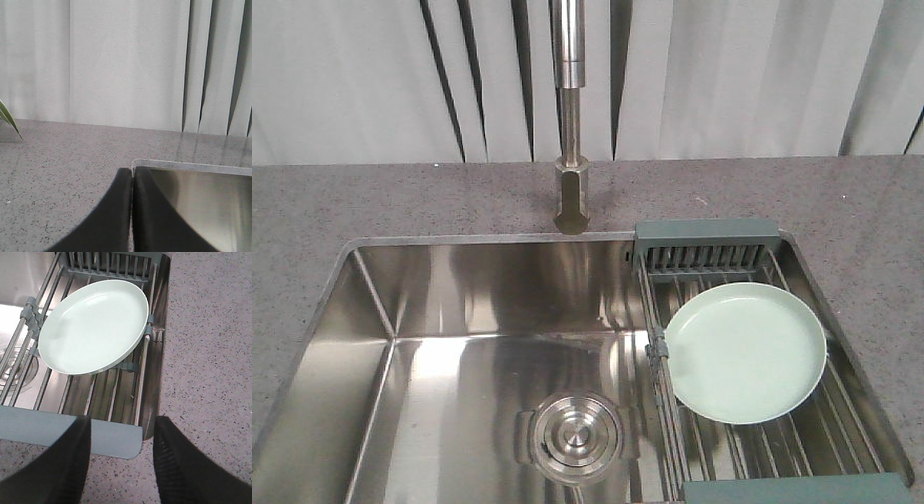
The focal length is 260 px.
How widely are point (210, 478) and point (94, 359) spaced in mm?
321

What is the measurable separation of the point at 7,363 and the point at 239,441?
326 millimetres

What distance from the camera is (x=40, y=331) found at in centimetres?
41.0

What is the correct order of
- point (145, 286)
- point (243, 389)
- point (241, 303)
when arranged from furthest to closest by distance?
1. point (145, 286)
2. point (241, 303)
3. point (243, 389)

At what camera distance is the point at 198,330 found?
1.180 ft

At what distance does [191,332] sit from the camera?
0.357 m

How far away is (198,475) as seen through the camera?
0.239 feet

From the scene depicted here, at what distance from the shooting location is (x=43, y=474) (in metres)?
0.070

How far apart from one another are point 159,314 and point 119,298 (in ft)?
0.259

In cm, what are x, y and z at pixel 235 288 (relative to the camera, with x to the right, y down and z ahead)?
(17.3, -14.1, 40.2)

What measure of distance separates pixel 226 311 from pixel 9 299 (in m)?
0.463

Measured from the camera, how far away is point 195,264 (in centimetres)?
42.7

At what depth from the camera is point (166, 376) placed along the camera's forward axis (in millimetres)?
323

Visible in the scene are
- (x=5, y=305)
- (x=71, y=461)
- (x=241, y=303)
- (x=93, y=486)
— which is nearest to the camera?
(x=71, y=461)

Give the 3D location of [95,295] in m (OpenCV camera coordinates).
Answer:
(-0.053, -0.144, 0.445)

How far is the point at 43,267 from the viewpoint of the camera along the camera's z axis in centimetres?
49.7

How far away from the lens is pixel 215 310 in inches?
14.89

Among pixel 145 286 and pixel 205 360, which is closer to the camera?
pixel 205 360

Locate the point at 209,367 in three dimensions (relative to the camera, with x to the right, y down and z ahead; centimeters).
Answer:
(10.7, -1.4, 33.0)

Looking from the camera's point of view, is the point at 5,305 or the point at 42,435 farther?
the point at 5,305

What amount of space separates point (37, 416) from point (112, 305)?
0.751ft

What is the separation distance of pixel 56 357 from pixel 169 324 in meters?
0.180

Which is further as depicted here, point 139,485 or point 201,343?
point 201,343
